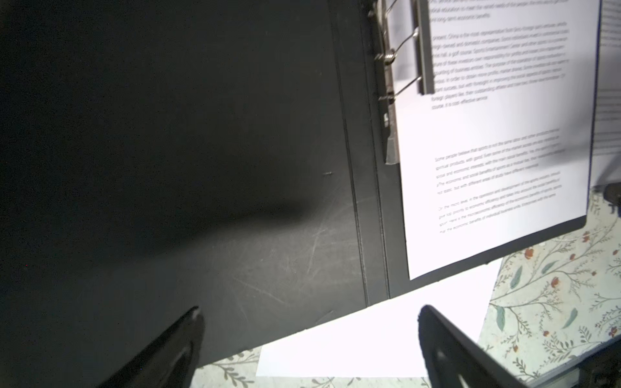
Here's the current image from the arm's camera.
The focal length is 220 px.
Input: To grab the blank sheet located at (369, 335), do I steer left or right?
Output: right
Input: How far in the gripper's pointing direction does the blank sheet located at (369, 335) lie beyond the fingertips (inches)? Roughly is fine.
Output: 2
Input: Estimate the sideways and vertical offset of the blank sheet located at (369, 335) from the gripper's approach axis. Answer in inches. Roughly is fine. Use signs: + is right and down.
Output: 2, 4
